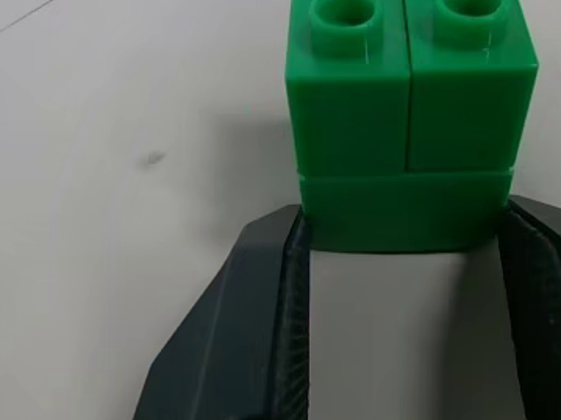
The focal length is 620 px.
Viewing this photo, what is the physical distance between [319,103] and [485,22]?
0.024 m

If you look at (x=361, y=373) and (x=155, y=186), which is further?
(x=155, y=186)

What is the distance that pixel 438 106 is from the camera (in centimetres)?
8.1

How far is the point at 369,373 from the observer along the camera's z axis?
0.295 feet

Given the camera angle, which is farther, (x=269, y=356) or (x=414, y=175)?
(x=414, y=175)

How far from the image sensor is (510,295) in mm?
89

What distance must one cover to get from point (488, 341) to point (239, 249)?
0.129 ft

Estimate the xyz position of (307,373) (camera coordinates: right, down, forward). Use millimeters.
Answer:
(4, 23, 86)

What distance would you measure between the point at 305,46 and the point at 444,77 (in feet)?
0.066

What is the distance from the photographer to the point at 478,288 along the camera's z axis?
94 millimetres

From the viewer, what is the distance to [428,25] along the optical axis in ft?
0.274

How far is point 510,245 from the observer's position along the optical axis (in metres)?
0.097

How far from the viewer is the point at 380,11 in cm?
8.2

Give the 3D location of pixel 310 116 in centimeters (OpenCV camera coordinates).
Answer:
(0.4, -1.3, 8.5)

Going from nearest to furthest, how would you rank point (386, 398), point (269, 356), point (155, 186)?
point (269, 356) < point (386, 398) < point (155, 186)

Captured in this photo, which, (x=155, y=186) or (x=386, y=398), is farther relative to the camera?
(x=155, y=186)

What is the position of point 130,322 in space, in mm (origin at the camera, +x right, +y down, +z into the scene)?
(-24, 18, 103)

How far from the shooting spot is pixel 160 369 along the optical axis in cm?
7.0

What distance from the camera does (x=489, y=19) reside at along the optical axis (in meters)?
0.076

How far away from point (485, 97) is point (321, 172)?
1.08 inches

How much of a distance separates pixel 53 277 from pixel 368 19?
69 millimetres

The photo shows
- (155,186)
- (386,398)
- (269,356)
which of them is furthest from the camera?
(155,186)

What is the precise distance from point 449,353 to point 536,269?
0.018m
